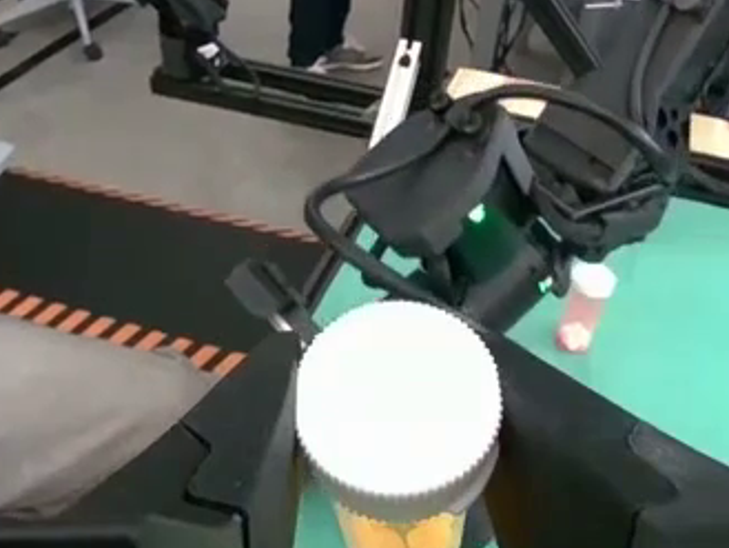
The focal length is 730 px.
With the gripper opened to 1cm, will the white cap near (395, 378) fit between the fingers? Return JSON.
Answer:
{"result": false}
